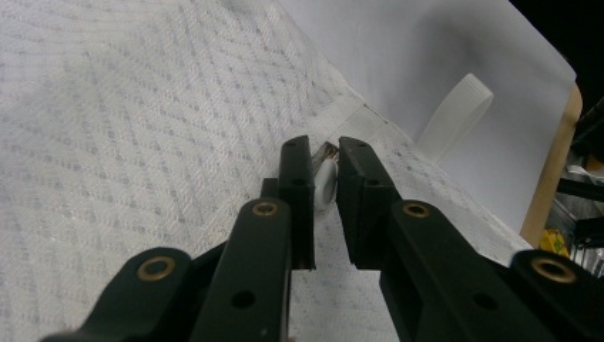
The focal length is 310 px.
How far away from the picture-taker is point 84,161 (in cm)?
8.9

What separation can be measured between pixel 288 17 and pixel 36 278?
0.412ft

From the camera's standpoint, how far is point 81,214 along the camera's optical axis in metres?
0.085

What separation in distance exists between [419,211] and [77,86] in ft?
0.350

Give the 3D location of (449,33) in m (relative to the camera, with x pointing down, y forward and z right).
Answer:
(-0.081, 0.182, 0.088)

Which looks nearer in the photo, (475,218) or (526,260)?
(526,260)

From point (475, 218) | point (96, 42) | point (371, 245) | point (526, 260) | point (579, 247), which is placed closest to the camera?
point (526, 260)

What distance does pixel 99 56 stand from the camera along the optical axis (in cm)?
10.1

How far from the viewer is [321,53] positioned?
0.441 ft

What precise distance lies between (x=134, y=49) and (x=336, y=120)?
0.078m

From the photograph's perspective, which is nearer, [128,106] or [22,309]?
[22,309]

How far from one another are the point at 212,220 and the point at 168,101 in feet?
0.142

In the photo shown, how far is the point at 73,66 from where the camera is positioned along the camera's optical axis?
0.318ft

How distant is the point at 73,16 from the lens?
0.102 metres

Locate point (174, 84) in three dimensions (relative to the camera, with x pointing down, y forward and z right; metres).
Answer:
(-0.030, 0.107, -0.044)

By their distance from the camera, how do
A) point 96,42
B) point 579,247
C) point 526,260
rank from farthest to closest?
point 579,247
point 96,42
point 526,260

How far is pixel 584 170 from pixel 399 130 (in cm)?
164.9

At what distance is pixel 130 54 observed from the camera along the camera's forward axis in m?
0.105

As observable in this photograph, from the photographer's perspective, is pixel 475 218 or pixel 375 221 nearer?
pixel 375 221

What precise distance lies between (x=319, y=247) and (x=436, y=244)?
0.169 feet

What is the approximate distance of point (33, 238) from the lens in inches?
3.13

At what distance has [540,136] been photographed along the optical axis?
0.181 metres

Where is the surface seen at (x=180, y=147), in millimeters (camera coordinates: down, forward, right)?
(-8, 101, -40)
